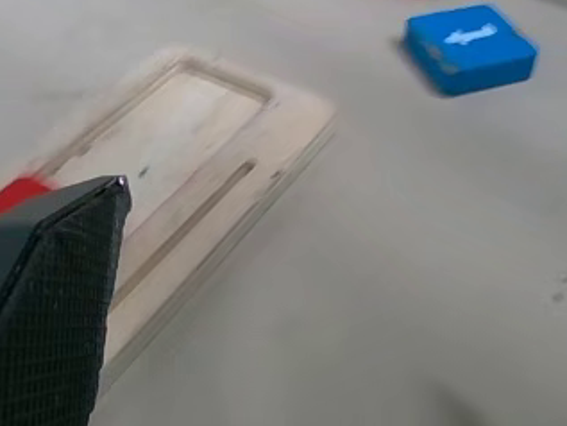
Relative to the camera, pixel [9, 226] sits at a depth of 8 centimetres.
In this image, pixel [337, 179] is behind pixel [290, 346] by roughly 3 centimetres.
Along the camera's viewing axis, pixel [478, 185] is 18 centimetres out.
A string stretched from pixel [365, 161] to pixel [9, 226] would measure 12 centimetres.
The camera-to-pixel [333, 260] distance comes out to 16 centimetres.
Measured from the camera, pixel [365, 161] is 18 centimetres away.
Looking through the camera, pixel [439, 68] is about 20 centimetres away.
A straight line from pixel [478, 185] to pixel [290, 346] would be 7 centimetres long.
